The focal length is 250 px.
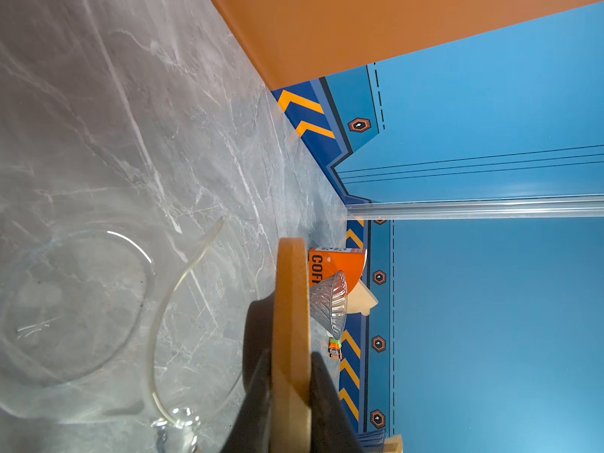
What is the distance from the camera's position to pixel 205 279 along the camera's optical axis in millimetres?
265

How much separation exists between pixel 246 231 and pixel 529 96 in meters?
0.48

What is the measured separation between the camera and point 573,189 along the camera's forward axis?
2.276 feet

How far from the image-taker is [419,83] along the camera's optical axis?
1.324 feet

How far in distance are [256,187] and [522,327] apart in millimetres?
826

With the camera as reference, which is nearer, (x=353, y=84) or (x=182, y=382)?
(x=182, y=382)

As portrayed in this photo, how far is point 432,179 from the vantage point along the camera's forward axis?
27.70 inches

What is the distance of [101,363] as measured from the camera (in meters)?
0.17

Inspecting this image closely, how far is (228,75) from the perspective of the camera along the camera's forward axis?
0.980 feet

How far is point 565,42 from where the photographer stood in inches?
13.01

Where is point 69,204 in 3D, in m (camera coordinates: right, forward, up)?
(-0.148, 0.154, 0.013)

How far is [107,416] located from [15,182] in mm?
157

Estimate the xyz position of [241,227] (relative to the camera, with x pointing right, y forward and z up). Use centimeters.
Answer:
(-7.9, 32.3, -0.1)

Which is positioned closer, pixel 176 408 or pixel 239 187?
pixel 176 408

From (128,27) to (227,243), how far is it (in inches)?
7.96

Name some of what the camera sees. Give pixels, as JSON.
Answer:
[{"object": "clear glass carafe", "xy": [55, 306]}, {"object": "wooden ring lid", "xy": [291, 293]}]

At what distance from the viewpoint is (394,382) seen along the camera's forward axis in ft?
2.61
